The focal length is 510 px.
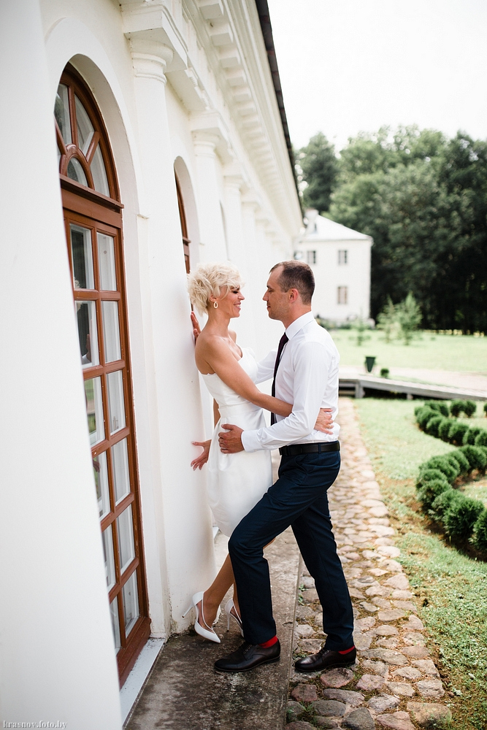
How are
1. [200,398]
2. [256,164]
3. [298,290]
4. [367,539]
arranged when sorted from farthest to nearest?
[256,164], [367,539], [200,398], [298,290]

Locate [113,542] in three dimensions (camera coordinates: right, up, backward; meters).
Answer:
(-0.69, -0.94, -2.69)

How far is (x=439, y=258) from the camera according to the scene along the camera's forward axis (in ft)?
149

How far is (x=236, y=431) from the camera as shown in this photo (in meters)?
2.87

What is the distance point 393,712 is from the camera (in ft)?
9.37

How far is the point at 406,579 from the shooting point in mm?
4516

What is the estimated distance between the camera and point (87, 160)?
8.41ft

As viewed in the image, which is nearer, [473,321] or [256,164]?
[256,164]

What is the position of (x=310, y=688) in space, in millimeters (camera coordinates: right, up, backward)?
(404, -1948, -3049)

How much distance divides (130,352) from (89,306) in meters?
0.53

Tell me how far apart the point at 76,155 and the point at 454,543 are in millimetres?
5017

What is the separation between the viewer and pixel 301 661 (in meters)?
3.16

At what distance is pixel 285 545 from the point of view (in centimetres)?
459

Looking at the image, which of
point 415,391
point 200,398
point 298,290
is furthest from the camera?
point 415,391

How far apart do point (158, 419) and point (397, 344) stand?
29413 mm

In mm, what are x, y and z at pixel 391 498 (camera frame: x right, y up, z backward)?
(1912, -1719, -6539)

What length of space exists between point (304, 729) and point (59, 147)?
314 centimetres

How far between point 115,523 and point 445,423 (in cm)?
812

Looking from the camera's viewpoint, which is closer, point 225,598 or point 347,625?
point 347,625

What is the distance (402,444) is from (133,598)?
23.2 feet

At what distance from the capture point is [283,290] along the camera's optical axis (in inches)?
115

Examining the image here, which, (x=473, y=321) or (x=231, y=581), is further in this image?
(x=473, y=321)

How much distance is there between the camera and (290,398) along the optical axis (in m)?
2.95
